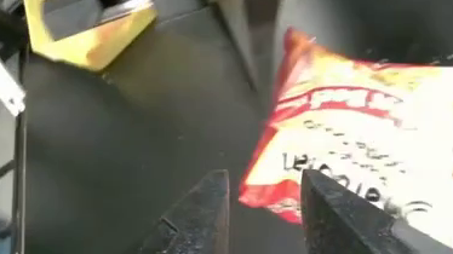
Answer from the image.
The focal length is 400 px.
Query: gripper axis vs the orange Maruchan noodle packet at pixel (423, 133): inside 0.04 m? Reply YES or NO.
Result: NO
